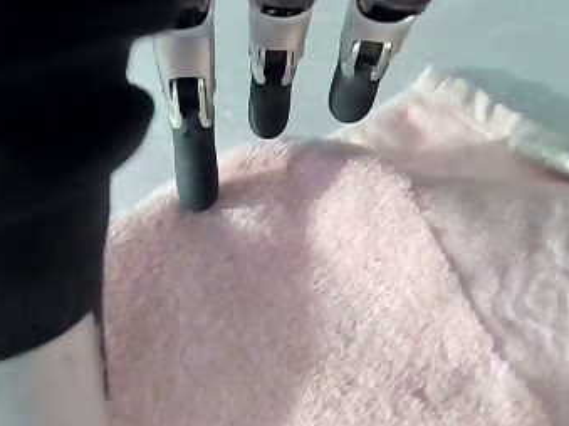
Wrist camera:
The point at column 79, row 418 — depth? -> 6.5 centimeters.
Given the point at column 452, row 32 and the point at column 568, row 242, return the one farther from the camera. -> The point at column 452, row 32.
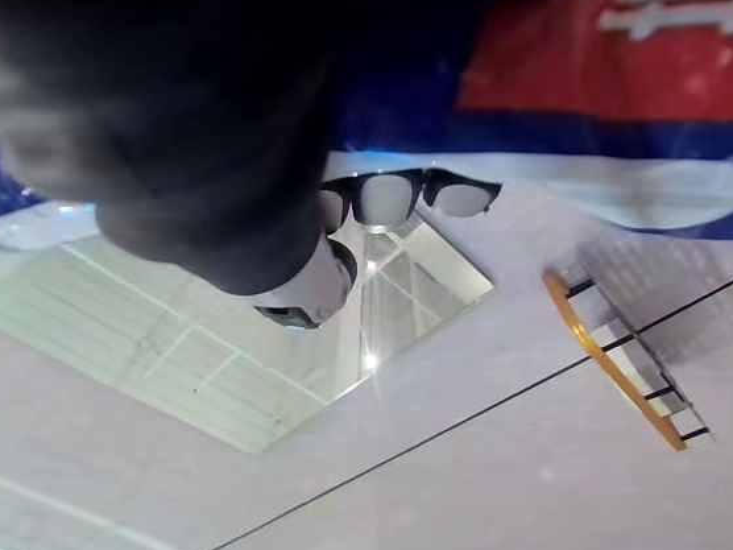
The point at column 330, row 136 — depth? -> 7.5 centimeters.
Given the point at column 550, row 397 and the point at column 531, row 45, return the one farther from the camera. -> The point at column 550, row 397.
